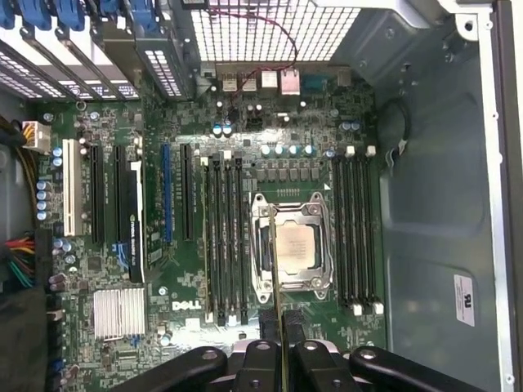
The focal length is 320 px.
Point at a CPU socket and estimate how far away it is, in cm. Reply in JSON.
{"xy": [304, 255], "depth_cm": 30.3}
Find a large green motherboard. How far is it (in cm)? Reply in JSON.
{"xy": [207, 187], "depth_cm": 30.3}
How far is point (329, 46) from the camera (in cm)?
25.6
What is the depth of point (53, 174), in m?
0.29
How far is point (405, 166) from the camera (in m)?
0.28
